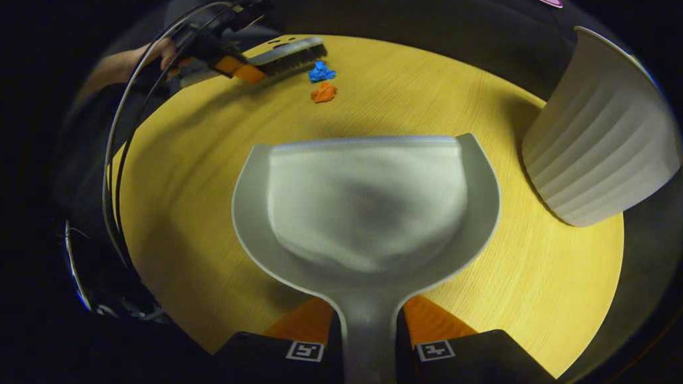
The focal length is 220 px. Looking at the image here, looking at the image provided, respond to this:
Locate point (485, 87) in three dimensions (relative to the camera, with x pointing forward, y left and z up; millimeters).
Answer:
(296, -271, 238)

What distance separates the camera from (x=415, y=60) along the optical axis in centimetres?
34.9

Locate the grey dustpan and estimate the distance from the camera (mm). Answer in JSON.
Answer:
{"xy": [367, 208], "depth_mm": 164}

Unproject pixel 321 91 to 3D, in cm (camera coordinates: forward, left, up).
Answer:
(27.4, 3.2, 16.3)

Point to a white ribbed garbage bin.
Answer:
(596, 145)

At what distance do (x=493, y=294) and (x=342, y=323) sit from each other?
0.491ft

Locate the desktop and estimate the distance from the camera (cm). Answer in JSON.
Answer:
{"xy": [193, 185], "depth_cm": 24.2}

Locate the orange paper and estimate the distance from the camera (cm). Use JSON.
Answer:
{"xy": [325, 92], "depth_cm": 27.5}

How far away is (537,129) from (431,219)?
201 millimetres

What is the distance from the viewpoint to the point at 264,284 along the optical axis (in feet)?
0.569

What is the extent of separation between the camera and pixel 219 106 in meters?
0.330

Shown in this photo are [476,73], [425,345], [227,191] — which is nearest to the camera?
[425,345]

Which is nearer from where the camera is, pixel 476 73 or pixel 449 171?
pixel 449 171

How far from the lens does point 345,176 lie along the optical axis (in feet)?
0.581

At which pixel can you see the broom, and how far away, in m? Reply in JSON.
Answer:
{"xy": [287, 57], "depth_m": 0.276}

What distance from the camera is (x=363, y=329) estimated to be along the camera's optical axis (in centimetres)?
9.0

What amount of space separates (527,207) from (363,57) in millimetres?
422

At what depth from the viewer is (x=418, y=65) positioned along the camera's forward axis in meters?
0.335

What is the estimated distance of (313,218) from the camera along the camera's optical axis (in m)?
0.167

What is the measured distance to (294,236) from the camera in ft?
0.532

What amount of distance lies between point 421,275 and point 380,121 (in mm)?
212

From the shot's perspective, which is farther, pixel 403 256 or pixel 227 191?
pixel 227 191
